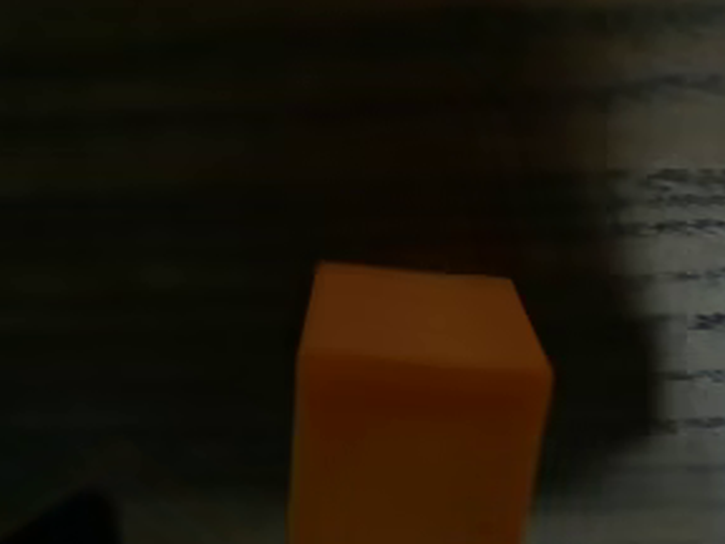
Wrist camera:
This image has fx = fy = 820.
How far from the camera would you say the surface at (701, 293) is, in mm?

Approximately 106 mm

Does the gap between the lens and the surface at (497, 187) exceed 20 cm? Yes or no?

No

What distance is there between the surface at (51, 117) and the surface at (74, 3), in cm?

Approximately 1.4 cm

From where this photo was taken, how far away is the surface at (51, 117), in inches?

Approximately 4.0 in

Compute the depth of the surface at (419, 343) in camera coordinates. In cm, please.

Approximately 8.4 cm

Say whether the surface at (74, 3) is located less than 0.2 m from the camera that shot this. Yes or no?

Yes

